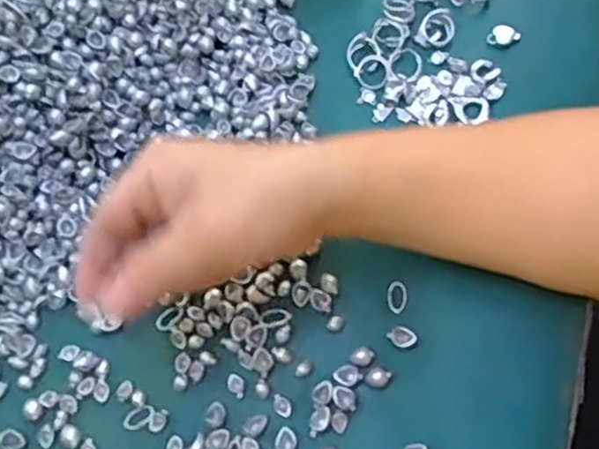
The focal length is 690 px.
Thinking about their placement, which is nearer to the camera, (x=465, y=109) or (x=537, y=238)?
(x=537, y=238)

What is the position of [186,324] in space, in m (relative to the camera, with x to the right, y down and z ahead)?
(-0.059, 0.052, 0.372)

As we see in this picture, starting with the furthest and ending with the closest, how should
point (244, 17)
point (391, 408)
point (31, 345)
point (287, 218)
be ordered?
point (244, 17) > point (31, 345) > point (391, 408) > point (287, 218)

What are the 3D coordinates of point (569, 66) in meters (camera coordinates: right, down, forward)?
(0.159, -0.093, 0.392)

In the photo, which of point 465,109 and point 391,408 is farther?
point 465,109

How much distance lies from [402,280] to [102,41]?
0.750 ft

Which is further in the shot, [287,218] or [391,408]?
[391,408]

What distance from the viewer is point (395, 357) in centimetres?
35.0

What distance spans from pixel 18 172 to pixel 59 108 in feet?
0.14

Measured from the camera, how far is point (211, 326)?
369mm

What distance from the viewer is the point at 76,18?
406mm

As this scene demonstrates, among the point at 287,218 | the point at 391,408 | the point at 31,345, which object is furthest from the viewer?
the point at 31,345

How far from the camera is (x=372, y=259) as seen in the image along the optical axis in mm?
370

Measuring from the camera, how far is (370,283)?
1.200ft

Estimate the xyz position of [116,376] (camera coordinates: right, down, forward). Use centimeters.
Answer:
(-9.5, 7.7, 36.9)

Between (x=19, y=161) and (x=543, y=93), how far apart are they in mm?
301

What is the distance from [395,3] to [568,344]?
0.741 feet

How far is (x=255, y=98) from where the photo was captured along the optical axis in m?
0.41

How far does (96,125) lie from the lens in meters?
0.41

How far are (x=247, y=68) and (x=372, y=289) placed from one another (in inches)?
6.11

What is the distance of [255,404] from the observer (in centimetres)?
35.3

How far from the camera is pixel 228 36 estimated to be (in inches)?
16.52

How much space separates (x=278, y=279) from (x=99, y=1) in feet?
0.66
